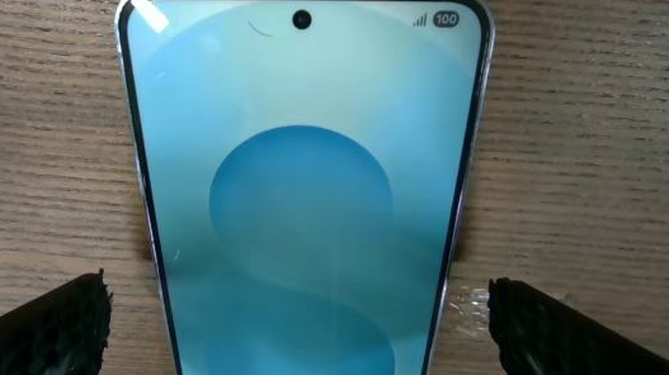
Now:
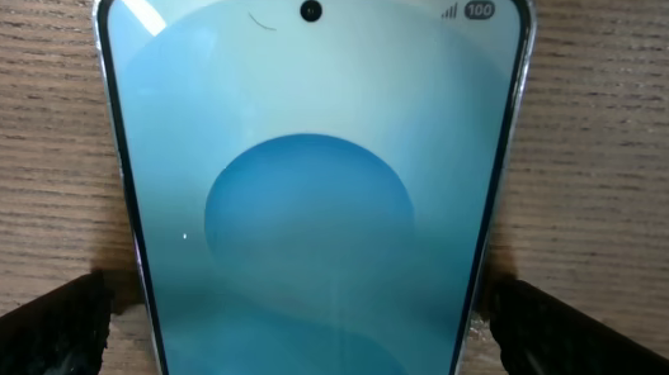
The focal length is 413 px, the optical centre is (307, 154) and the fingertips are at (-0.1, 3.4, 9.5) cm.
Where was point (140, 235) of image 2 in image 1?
[152, 215]
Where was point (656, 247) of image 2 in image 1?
[613, 228]
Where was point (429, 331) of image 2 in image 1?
[410, 303]
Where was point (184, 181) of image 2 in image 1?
[192, 167]
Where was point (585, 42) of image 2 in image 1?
[543, 46]
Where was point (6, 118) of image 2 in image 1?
[35, 111]
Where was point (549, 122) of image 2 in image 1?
[513, 116]
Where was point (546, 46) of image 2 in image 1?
[509, 49]
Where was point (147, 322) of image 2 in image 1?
[158, 295]
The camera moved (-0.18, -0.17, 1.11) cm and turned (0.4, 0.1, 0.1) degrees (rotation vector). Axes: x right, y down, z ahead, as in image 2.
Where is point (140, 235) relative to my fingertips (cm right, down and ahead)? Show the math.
Same point in image 1: (152, 215)
Lens distortion: small
Corrected for the turn = (152, 215) rotated by (-0.4, -0.1, -0.1) degrees = (151, 218)
Shift in y = 218 − 235 = -17 px
Pixels from centre = 218 − 154 = 64 px
Depth = (focal length × move down − pixels from centre × move ahead) ÷ shift = (413 × (-0.17) − 64 × 1.11) ÷ (-17) = (-70.21 − 71.04) ÷ (-17) = -141.25 ÷ (-17) = 8.3 cm
Right of the camera = (x − centre x) × depth ÷ focal length = (140 − 307) × 8.3 ÷ 413 = -3.4 cm
Down from the camera = (y − centre y) × depth ÷ focal length = (235 − 154) × 8.3 ÷ 413 = 1.6 cm
From the fingertips = (right, down, depth) − fingertips = (-3.4, 1.6, 8.3) − (-0.1, 3.4, 9.5) = (-3.3, -1.8, -1.2) cm
Between the fingers? no
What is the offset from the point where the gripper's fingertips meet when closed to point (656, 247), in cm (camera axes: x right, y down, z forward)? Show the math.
Same point in image 1: (613, 228)
Lens distortion: small
Corrected for the turn = (613, 228) rotated by (-0.4, -0.1, -0.1) degrees = (612, 230)
Shift in x = 612 − 656 = -44 px
Pixels from centre = 612 − 307 = 305 px
Depth = (focal length × move right − pixels from centre × move ahead) ÷ shift = (413 × (-0.18) − 305 × 1.11) ÷ (-44) = (-74.34 − 338.55) ÷ (-44) = -412.89 ÷ (-44) = 9.4 cm
Right of the camera ≈ 8.1 cm
Down from the camera ≈ 2.1 cm
From the fingertips = (right, down, depth) − fingertips = (8.1, 2.1, 9.4) − (-0.1, 3.4, 9.5) = (8.2, -1.3, -0.1) cm
Between the fingers? no
